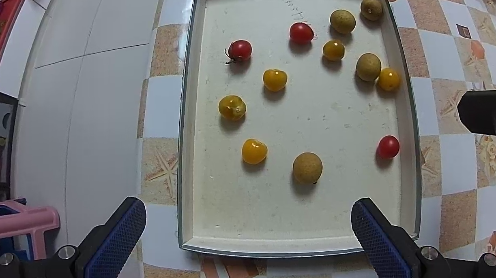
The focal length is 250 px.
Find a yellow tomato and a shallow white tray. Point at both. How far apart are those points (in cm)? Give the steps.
Yellow tomato: at (253, 151), depth ≈ 21.1 cm
Shallow white tray: at (235, 208), depth ≈ 22.1 cm
Difference in the image plane ≈ 5.6 cm
Depth difference = 22.1 - 21.1 = 1.0 cm
Total distance = sqrt(difference in the image plane^2 + depth difference^2) = sqrt(5.6^2 + 1.0^2) = 5.7 cm
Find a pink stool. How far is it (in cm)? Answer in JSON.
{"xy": [41, 221], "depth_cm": 73.2}
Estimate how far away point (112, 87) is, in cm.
91.6
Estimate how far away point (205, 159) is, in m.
0.232
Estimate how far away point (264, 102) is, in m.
0.236
